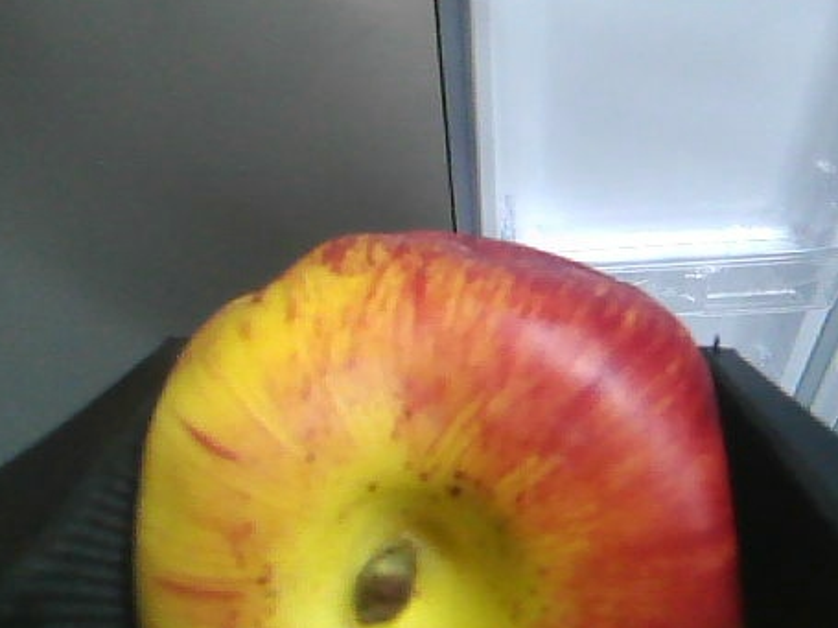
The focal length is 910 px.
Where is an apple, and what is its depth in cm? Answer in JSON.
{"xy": [442, 441], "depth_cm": 8.8}
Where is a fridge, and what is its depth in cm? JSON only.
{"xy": [741, 6], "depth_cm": 64.4}
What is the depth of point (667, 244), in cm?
79.1
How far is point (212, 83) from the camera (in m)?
2.137
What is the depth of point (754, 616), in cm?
8.9
